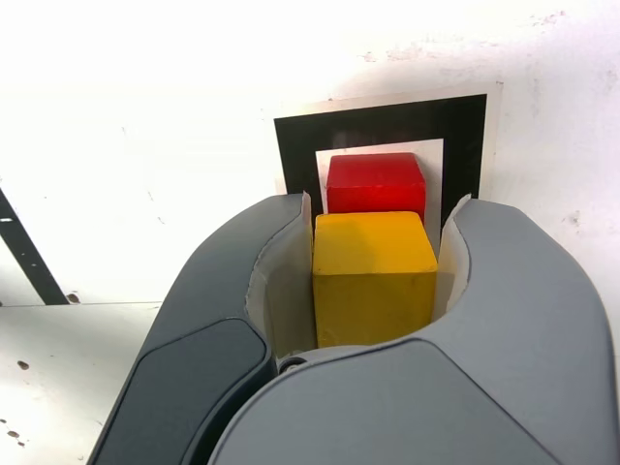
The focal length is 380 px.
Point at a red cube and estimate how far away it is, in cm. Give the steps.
Position in the image: (377, 187)
Opposite edges: (326, 178), (426, 189)
Span in the image = √((426 − 326)² + (189 − 178)²) = 101 px
Actual span ≈ 4.2 cm
Distance = focal length × actual span ÷ span in the image = 380 × 4.2 ÷ 101 = 15.8 cm
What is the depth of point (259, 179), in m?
0.200
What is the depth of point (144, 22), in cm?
16.8
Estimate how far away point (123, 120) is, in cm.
19.2
